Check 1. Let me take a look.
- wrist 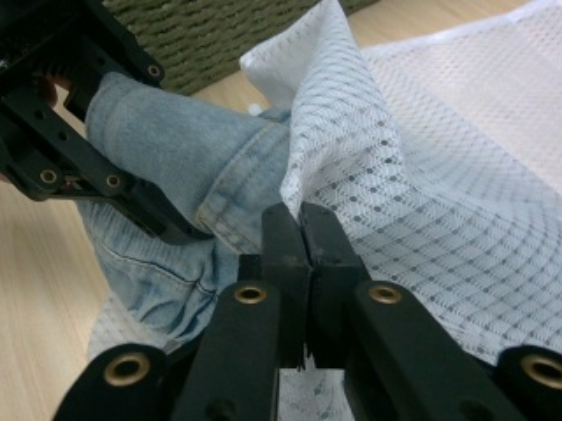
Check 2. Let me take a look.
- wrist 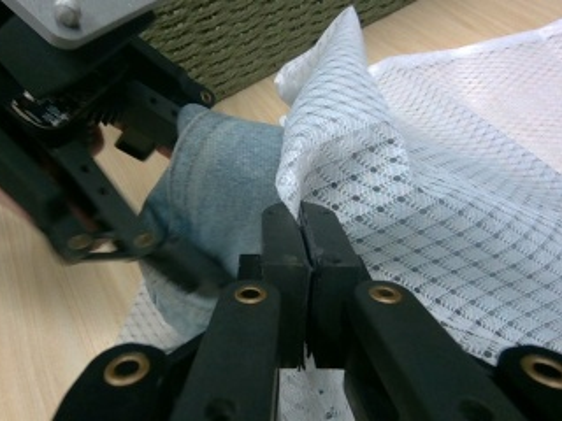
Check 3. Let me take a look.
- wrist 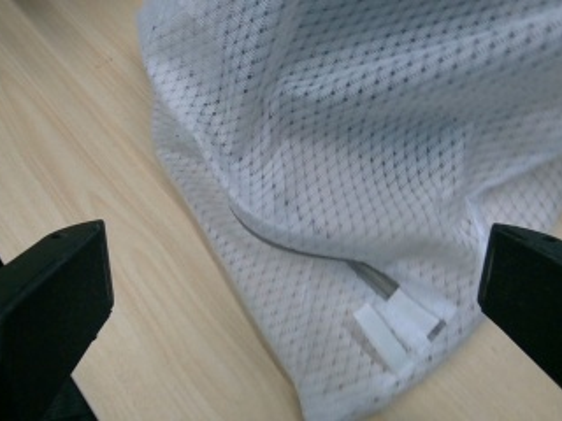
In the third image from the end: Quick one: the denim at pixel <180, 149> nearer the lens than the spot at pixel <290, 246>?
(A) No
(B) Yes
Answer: (A) No
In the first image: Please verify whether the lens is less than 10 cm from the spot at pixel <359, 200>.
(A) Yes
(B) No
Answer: (B) No
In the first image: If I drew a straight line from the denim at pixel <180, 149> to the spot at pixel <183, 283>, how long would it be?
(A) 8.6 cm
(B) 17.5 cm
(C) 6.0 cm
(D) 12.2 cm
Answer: (A) 8.6 cm
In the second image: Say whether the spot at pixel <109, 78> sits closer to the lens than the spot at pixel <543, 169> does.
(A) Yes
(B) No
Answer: (A) Yes
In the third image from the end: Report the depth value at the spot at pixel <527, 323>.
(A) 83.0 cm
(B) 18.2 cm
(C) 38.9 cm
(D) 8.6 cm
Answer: (B) 18.2 cm
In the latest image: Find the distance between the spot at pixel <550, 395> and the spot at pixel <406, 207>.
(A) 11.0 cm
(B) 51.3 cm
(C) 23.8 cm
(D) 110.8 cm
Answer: (A) 11.0 cm
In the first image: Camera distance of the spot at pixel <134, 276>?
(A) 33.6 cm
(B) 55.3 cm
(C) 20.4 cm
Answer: (C) 20.4 cm
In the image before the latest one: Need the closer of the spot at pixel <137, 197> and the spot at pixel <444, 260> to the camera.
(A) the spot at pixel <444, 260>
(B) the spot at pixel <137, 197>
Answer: (A) the spot at pixel <444, 260>
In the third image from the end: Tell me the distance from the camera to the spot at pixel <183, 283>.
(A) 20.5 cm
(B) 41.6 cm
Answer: (A) 20.5 cm
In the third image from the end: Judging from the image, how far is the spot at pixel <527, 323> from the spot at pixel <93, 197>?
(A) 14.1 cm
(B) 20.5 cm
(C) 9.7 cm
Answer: (B) 20.5 cm
